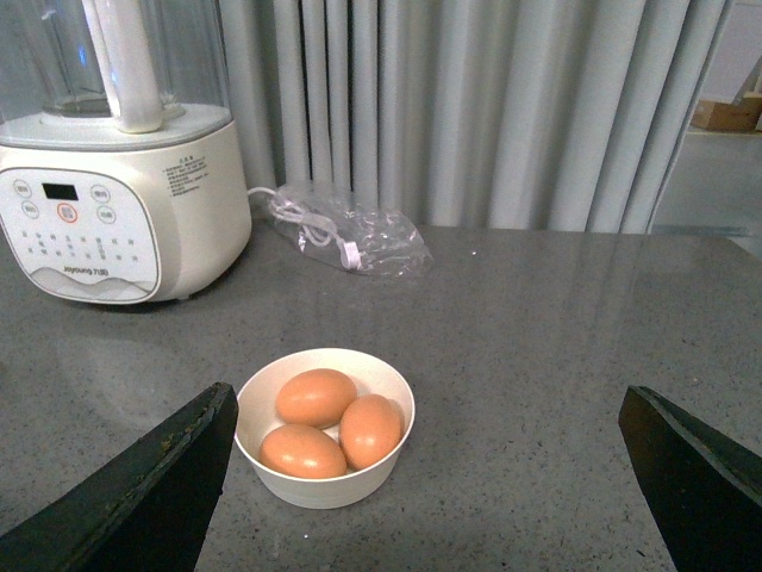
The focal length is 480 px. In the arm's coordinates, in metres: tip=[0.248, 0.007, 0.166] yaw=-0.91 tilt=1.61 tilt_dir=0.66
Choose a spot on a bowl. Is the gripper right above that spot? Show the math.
Bowl: pixel (320, 486)
Where the gripper would land: below the picture
Gap right in the picture ≈ -0.045 m
Gap up in the picture ≈ 0.110 m
Picture right, in the arm's axes = (cos(yaw), sin(yaw)) = (cos(-0.91), sin(-0.91)) = (0.614, -0.790)
Picture up, in the arm's axes = (-sin(yaw), cos(yaw)) = (0.790, 0.614)
Move = gap right × picture right + gap up × picture up = -0.045 × (0.614, -0.790) + 0.110 × (0.790, 0.614) = (0.059, 0.103) m
Goal = tip + move = (0.248, 0.007) + (0.059, 0.103) = (0.307, 0.110) m
Distance to move = √(0.059² + 0.103²) = 0.119 m
Lined up (within 0.02 m)? 0.119 ≥ 0.02, so no
